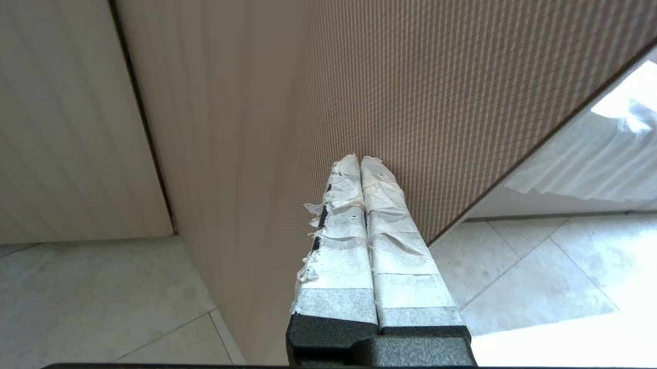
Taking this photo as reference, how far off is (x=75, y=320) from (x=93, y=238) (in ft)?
0.586

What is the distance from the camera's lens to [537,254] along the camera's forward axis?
1139 millimetres

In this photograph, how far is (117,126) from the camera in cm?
51.1

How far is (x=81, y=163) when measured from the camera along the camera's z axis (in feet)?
1.863

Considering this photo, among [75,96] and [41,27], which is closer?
[41,27]

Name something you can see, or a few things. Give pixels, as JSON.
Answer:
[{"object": "open door", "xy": [414, 101]}]

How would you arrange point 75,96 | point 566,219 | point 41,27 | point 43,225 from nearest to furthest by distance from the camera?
point 41,27
point 75,96
point 43,225
point 566,219

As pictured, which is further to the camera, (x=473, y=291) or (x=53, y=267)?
(x=473, y=291)

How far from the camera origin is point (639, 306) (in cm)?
111.4

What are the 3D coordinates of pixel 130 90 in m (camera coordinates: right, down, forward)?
(-0.267, -0.126, 0.460)

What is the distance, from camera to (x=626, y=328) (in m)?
1.053

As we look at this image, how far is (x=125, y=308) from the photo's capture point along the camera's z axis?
0.773 m

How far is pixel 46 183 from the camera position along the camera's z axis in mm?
594

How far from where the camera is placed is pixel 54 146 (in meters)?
0.521

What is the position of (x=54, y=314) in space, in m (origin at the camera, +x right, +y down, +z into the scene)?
(-0.594, 0.282, 0.733)

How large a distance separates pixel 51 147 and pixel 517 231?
1.289 m

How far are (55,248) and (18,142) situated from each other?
42.4cm

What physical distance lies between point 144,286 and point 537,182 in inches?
41.70
